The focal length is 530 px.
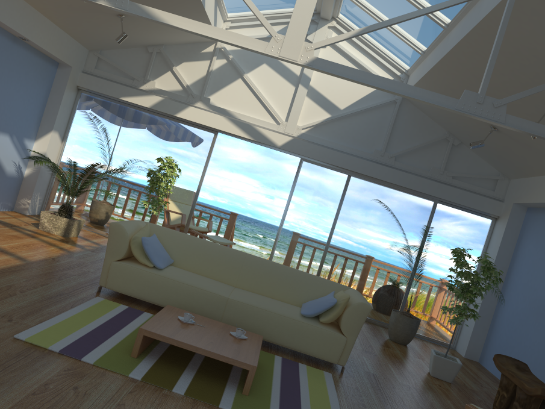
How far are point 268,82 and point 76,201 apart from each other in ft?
11.1

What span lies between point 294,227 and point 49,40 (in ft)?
13.5

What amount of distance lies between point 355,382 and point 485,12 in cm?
329

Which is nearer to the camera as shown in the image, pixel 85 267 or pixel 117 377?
pixel 117 377

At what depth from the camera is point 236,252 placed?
17.9 ft

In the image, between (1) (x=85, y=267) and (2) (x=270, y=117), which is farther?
(2) (x=270, y=117)

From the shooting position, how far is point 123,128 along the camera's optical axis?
791 centimetres

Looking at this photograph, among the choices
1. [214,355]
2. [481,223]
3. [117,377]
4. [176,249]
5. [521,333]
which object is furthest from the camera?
[481,223]

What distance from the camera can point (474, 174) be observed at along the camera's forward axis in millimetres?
7658

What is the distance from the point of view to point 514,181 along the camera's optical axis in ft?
24.6

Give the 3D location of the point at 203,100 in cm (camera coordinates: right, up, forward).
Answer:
(-101, 152, 779)

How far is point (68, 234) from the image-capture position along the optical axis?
22.5 feet

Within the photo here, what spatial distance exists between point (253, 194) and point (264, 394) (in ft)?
36.0

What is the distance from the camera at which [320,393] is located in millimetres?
3922

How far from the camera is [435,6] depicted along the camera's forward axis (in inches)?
148

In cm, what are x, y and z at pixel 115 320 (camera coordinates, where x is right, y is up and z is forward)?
(-121, -89, 407)

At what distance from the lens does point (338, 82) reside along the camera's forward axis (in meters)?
7.78

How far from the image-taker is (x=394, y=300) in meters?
7.72

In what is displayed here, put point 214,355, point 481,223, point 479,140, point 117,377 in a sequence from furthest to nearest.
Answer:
point 481,223
point 479,140
point 214,355
point 117,377

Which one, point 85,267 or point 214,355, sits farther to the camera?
point 85,267

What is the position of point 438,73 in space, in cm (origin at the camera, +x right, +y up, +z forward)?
(190, 150, 615)

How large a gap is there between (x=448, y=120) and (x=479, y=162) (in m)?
0.89

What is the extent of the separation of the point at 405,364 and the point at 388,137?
3.30m
